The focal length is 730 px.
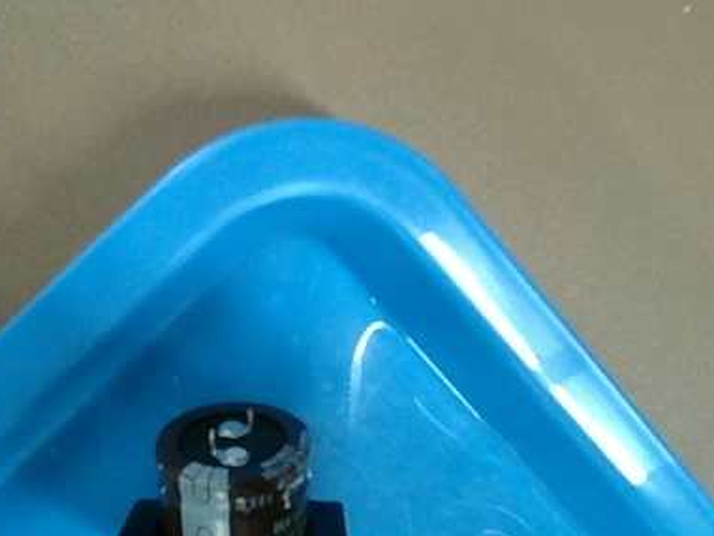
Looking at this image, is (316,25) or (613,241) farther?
(613,241)

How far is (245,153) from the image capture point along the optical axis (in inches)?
4.90

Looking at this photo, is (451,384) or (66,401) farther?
(451,384)

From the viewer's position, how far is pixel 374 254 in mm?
146

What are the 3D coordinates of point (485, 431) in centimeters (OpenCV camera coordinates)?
(3.0, 3.8, 17.3)

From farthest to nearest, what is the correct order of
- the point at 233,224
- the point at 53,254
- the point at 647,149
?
the point at 647,149 > the point at 53,254 > the point at 233,224

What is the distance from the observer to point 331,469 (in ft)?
0.549

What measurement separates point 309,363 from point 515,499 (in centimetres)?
6.2

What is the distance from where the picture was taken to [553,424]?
0.498 feet

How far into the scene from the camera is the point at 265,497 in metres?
0.125

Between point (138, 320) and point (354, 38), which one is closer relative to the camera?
point (138, 320)

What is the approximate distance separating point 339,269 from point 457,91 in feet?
0.153

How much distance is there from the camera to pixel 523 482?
178 millimetres

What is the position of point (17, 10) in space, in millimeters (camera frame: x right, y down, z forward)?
(-68, -52, 141)

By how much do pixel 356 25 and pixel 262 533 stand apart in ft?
0.340

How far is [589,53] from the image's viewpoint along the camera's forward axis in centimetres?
16.7

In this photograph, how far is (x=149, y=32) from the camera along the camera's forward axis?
0.484 ft

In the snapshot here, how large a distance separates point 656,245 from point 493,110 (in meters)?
0.052

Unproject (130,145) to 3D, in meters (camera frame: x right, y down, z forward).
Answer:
(-0.048, -0.026, 0.150)

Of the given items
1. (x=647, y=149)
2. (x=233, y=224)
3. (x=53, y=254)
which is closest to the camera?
(x=233, y=224)

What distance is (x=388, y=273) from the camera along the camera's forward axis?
0.149 m

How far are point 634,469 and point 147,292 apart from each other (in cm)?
10.2

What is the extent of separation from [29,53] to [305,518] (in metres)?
0.108
